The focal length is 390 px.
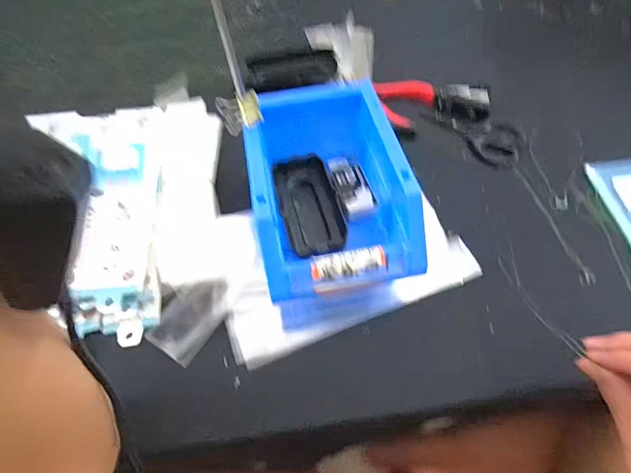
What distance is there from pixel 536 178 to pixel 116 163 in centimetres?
41.5

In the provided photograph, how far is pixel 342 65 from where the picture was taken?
487 millimetres

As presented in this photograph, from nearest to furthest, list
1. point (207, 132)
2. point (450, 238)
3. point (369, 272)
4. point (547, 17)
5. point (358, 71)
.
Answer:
1. point (369, 272)
2. point (450, 238)
3. point (207, 132)
4. point (358, 71)
5. point (547, 17)

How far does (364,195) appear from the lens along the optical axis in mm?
364

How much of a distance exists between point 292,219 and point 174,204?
11.6 cm

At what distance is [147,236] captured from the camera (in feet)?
1.132

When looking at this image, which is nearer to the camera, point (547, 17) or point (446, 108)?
point (446, 108)

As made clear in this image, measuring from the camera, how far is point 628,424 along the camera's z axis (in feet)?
0.777

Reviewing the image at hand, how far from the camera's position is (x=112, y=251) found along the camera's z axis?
0.329 metres

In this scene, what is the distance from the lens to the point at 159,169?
38.5cm

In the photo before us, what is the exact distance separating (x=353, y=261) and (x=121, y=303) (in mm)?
194

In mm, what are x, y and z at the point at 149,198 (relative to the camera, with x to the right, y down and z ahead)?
(-156, -36, 364)

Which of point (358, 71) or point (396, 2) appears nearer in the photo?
point (358, 71)

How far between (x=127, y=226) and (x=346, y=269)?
0.198 meters

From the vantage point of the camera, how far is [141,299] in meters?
0.326

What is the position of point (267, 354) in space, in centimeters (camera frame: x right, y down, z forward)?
(-3.9, 9.6, 31.6)

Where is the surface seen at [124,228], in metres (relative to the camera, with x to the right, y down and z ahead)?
(-0.167, -0.007, 0.339)

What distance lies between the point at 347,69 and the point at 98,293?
378mm

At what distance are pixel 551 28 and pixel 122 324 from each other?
67.0cm

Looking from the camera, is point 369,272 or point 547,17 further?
point 547,17

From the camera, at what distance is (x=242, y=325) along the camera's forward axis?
1.072 feet

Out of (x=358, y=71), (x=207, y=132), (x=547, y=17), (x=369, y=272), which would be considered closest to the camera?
(x=369, y=272)

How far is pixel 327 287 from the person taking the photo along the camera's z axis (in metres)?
0.294
